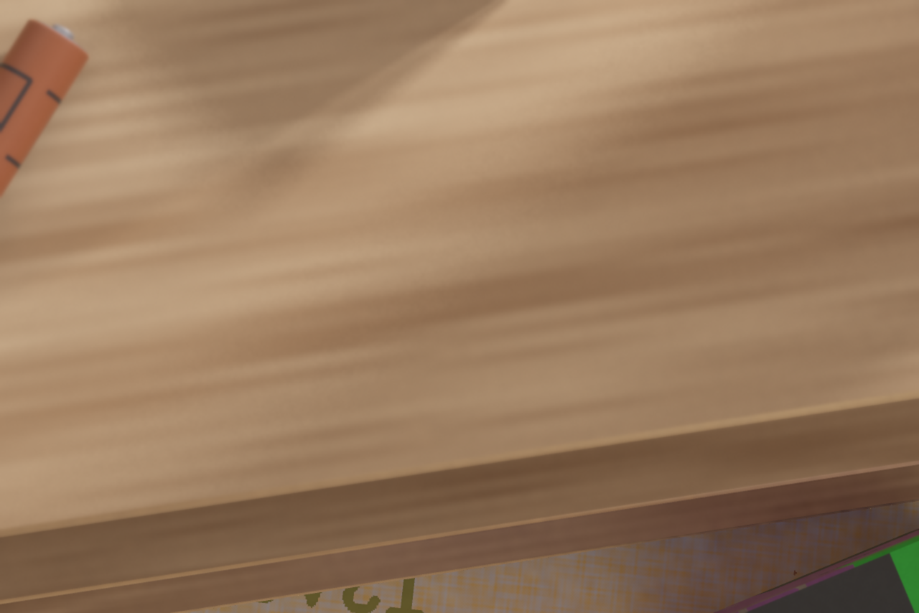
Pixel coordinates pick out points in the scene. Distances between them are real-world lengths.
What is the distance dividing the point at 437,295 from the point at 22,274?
6.1 cm

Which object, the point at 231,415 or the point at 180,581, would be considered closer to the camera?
the point at 231,415

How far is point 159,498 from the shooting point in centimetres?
50.9

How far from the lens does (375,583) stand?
0.95 m

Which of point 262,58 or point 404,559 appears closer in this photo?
point 262,58

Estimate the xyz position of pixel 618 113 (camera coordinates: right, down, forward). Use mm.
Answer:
(24, -29, 517)

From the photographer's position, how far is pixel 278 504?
72.5 cm

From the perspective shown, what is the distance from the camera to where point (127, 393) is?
1.675 feet

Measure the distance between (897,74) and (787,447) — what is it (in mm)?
220

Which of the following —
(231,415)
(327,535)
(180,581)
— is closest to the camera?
(231,415)

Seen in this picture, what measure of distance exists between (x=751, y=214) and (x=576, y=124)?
29 mm

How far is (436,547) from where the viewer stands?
0.94m

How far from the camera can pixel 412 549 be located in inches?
37.00

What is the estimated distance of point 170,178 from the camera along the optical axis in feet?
1.69

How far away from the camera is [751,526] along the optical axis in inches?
37.78

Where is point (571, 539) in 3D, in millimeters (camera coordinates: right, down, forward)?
(30, 63, 941)

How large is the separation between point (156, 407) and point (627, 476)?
232mm

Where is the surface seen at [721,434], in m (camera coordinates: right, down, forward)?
(0.055, 0.027, 0.728)

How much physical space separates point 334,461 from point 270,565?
0.43 metres

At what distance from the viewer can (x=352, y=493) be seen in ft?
2.38

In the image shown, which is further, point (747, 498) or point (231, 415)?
point (747, 498)

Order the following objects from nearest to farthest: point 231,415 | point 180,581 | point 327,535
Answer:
point 231,415 < point 327,535 < point 180,581
